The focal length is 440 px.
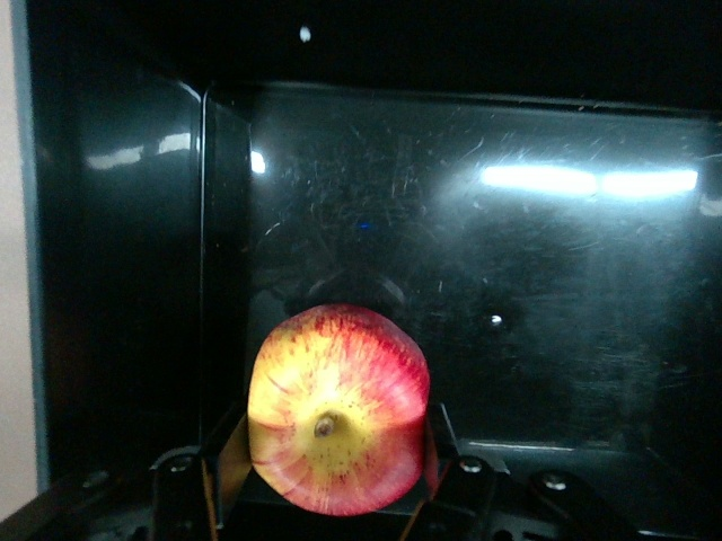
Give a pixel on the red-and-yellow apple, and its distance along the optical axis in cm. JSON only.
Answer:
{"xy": [340, 411], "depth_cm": 14.1}

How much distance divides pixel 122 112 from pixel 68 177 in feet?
0.119

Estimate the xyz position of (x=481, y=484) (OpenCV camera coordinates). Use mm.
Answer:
(29, 52, 107)

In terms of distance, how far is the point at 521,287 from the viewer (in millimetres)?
214

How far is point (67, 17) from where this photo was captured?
0.124 meters

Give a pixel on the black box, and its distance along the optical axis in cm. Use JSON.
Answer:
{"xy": [124, 282], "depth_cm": 15.9}

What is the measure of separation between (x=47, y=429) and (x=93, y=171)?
0.263ft

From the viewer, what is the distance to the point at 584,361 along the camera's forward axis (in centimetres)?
21.8

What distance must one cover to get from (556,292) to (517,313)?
0.071 ft

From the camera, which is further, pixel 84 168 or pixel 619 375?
pixel 619 375

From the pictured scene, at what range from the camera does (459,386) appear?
22.3cm

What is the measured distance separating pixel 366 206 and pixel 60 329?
133 millimetres

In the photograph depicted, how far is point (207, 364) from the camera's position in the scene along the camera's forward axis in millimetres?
227

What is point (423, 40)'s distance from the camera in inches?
6.17

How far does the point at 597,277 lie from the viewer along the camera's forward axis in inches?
8.34

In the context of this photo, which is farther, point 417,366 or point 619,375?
point 619,375

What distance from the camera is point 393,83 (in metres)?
0.200

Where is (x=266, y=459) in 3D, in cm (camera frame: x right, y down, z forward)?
(-3.2, 6.0, 14.2)

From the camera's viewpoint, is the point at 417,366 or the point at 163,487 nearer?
the point at 163,487
